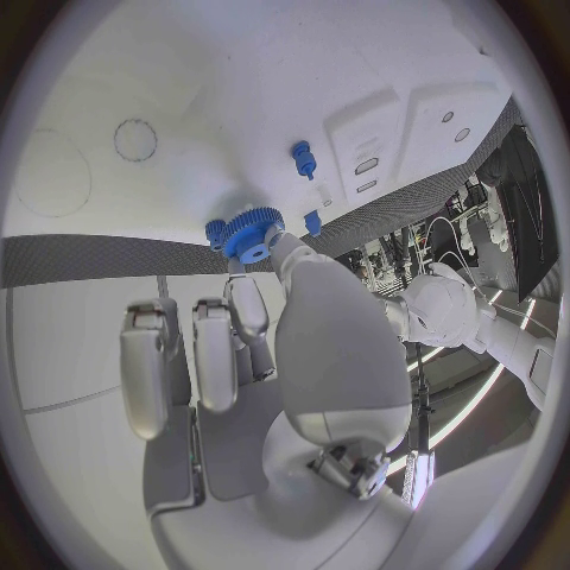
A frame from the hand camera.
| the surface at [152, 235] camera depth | 0.13 meters. |
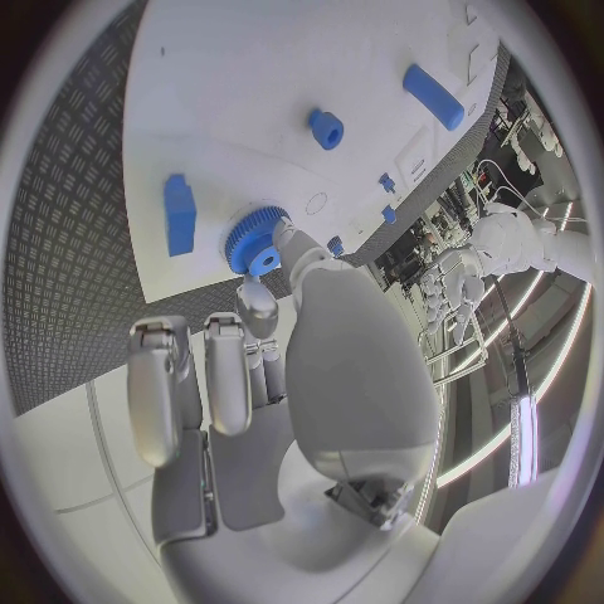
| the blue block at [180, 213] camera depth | 0.06 meters. |
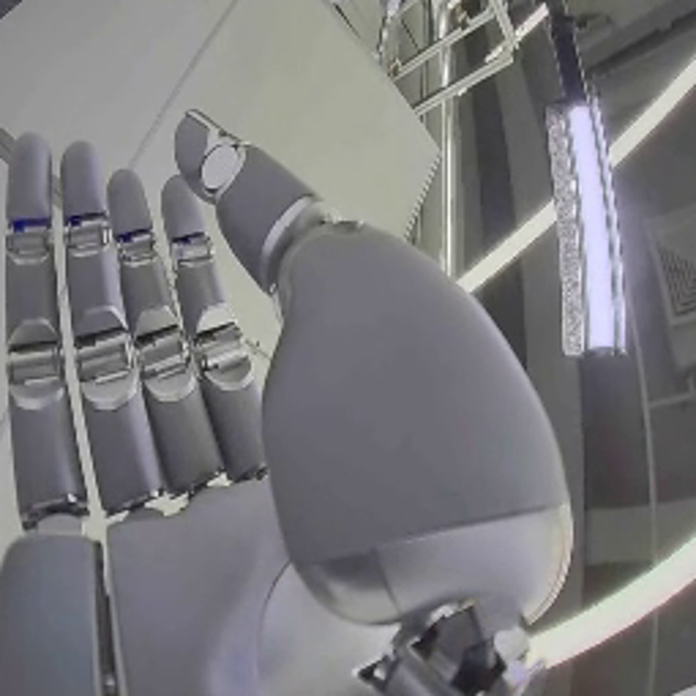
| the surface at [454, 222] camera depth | 2.06 meters. |
